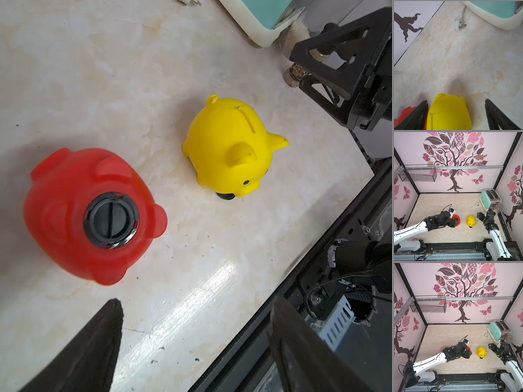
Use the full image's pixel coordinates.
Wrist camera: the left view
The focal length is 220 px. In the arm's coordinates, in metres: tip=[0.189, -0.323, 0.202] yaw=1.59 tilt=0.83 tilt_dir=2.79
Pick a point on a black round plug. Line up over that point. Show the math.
Black round plug: pixel (111, 219)
Going straight down, the gripper lands at: (135, 278)
Offset right in the picture ≈ -0.035 m
Offset up in the picture ≈ 0.051 m
Picture right, in the arm's axes = (cos(yaw), sin(yaw)) = (cos(1.59), sin(1.59)) = (-0.019, 1.000)
Picture up, in the arm's axes = (-sin(yaw), cos(yaw)) = (-1.000, -0.019)
Move = offset right × picture right + offset up × picture up = -0.035 × (-0.019, 1.000) + 0.051 × (-1.000, -0.019) = (-0.050, -0.036) m
New position = tip + move = (0.189, -0.323) + (-0.050, -0.036) = (0.139, -0.359) m
Length of the move = √((-0.050)² + (-0.036)²) = 0.062 m
Lined up already (within 0.02 m)? 0.062 ≥ 0.02, so no
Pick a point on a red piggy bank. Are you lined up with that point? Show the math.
Red piggy bank: pixel (89, 217)
Going straight down, the gripper lands at: (135, 278)
Offset right in the picture ≈ -0.052 m
Offset up in the picture ≈ 0.051 m
Picture right, in the arm's axes = (cos(yaw), sin(yaw)) = (cos(1.59), sin(1.59)) = (-0.019, 1.000)
Picture up, in the arm's axes = (-sin(yaw), cos(yaw)) = (-1.000, -0.019)
Move = offset right × picture right + offset up × picture up = -0.052 × (-0.019, 1.000) + 0.051 × (-1.000, -0.019) = (-0.050, -0.053) m
New position = tip + move = (0.189, -0.323) + (-0.050, -0.053) = (0.139, -0.376) m
Length of the move = √((-0.050)² + (-0.053)²) = 0.073 m
Lined up (within 0.02 m)? 0.073 ≥ 0.02, so no
